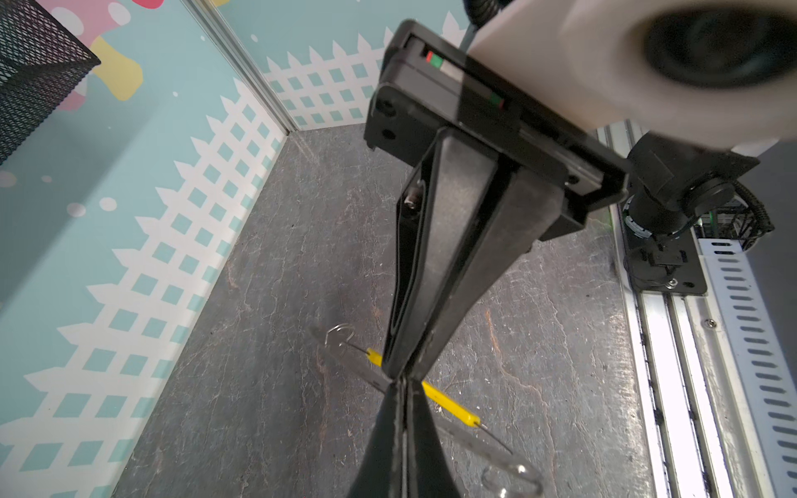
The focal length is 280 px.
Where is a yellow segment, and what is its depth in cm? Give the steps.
Pixel: (120, 73)
Opposite edges: (103, 81), (123, 55)
Apparent span = √((123 - 103)² + (81 - 55)²) = 33 px
Physical span ≈ 5.3 cm
Depth = focal length × physical span / apparent span = 280 × 5.3 / 33 = 45.0 cm
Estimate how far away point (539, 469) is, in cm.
29.9
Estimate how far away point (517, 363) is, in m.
0.351
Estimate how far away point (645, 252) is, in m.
0.356
